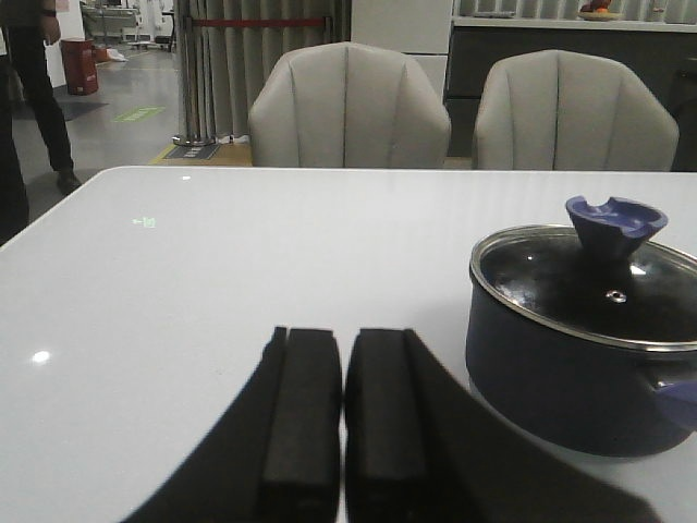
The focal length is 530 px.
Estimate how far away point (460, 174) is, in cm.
87.9
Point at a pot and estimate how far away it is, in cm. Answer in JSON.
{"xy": [582, 332], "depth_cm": 30.4}
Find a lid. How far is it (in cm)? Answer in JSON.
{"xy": [633, 300], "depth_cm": 32.3}
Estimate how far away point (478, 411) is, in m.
0.085
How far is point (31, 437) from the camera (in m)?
0.339
